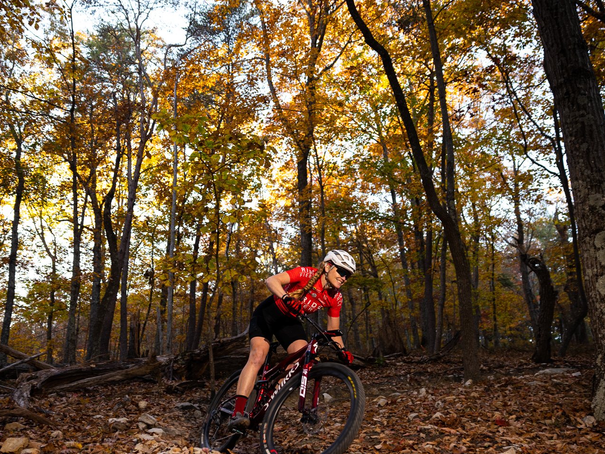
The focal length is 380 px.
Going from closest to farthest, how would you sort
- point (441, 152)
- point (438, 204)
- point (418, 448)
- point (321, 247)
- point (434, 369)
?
1. point (418, 448)
2. point (438, 204)
3. point (434, 369)
4. point (441, 152)
5. point (321, 247)

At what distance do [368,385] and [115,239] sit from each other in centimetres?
1171

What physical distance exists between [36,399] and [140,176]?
1879 cm

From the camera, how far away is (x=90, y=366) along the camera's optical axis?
7364 millimetres

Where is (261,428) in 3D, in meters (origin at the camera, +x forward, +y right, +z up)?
(3.78, -0.42, -2.06)

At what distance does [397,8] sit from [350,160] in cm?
629

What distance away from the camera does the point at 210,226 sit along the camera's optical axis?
23.1ft

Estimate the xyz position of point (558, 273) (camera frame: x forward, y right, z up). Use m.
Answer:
(29.70, 19.29, -3.57)

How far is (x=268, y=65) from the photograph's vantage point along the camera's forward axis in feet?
52.0

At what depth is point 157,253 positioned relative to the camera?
27.6 metres

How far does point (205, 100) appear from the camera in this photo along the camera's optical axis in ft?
62.2

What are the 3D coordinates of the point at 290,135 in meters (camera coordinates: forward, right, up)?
(14.81, -0.49, 3.50)

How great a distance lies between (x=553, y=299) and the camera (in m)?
10.1

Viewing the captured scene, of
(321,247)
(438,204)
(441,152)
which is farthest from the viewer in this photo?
(321,247)

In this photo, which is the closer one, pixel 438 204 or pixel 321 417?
pixel 321 417

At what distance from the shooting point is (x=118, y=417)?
5.54 meters

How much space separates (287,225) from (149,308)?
1069 centimetres

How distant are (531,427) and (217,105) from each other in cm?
1684

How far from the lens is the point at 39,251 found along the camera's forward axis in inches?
973

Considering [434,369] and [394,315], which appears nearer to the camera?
[434,369]

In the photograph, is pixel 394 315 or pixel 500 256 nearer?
pixel 394 315

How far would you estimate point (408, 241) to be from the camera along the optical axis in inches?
887

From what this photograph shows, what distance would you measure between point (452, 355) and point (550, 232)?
4589 centimetres
